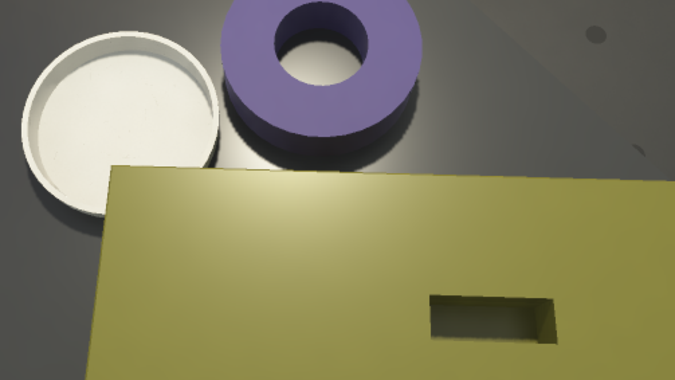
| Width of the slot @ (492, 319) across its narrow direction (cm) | 1.0 |
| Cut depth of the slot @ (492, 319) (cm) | 1.4 |
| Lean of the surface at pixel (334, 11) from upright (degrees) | 1 |
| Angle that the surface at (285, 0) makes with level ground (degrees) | 0 |
